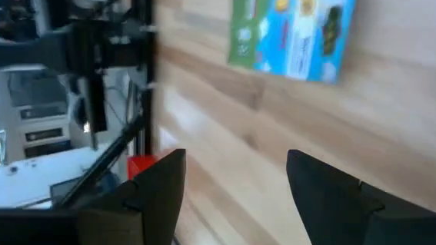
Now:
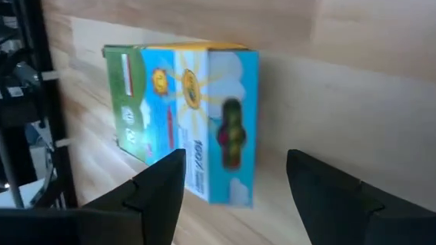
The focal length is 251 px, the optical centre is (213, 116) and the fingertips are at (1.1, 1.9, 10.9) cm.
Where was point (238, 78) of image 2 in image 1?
out of view
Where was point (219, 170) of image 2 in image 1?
[319, 55]
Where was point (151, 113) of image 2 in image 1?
[269, 26]
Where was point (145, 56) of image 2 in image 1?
out of view
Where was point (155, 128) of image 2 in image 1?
[270, 37]
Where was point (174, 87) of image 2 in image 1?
[294, 3]
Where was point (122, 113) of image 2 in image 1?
[239, 34]
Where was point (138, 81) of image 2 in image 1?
[261, 6]
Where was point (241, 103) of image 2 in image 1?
[342, 8]
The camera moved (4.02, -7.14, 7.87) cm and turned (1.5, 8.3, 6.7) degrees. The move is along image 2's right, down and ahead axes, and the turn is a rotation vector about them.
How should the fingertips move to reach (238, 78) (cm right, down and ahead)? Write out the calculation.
Same point in image 1: out of view, so can't triangulate
Estimated depth ~ 10.1 cm
Right of the camera = (x - centre x) * depth / focal length = (238 - 213) * 10.1 / 251 = 1.0 cm
Down from the camera = (y - centre y) * depth / focal length = (78 - 116) * 10.1 / 251 = -1.5 cm
From the fingertips = (right, down, depth) - fingertips = (1.0, -1.5, 10.1) - (1.1, 1.9, 10.9) = (-0.1, -3.4, -0.8) cm
Between the fingers? no
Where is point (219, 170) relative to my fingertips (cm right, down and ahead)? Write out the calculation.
Same point in image 1: (319, 55)
Lens distortion: small
Corrected for the turn = (319, 55) rotated by (-1.5, -8.3, -6.7) degrees = (271, 55)
Parallax in y = 55 - 170 = -115 px
Pixels from centre = 55 - 116 = -61 px
Depth = (focal length * move down - pixels from centre * move ahead) / parallax = (251 * (-7.14) - (-61) * 7.87) / (-115) = (-1792.14 - (-480.07)) / (-115) = -1312.07 / (-115) = 11.4 cm
Right of the camera = (x - centre x) * depth / focal length = (219 - 213) * 11.4 / 251 = 0.3 cm
Down from the camera = (y - centre y) * depth / focal length = (170 - 116) * 11.4 / 251 = 2.5 cm
From the fingertips = (right, down, depth) - fingertips = (0.3, 2.5, 11.4) - (1.1, 1.9, 10.9) = (-0.8, 0.6, 0.5) cm
Between the fingers? yes
